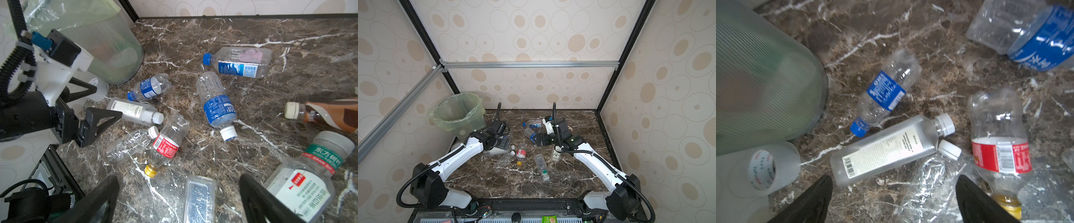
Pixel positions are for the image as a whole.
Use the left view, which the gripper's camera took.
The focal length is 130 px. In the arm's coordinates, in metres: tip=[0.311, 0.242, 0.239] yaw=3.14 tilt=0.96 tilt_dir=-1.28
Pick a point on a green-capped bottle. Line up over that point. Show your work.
Green-capped bottle: at (302, 185)
Where the gripper would land: (215, 174)
Error right in the image: about 0.132 m
Error up in the image: about -0.013 m
Image right, in the arm's axes = (cos(yaw), sin(yaw)) = (cos(3.14), sin(3.14)) = (-1.000, 0.002)
Image up, in the arm's axes = (-sin(yaw), cos(yaw)) = (-0.002, -1.000)
Move = error right * image right + error up * image up = 0.132 * (-1.000, 0.002) + (-0.013) * (-0.002, -1.000) = (-0.132, 0.013) m
Target = tip + move = (0.311, 0.242) + (-0.132, 0.013) = (0.179, 0.255) m
Length of the move = sqrt((-0.132)^2 + 0.013^2) = 0.133 m
Already lined up (within 0.02 m)? 0.133 >= 0.02, so no
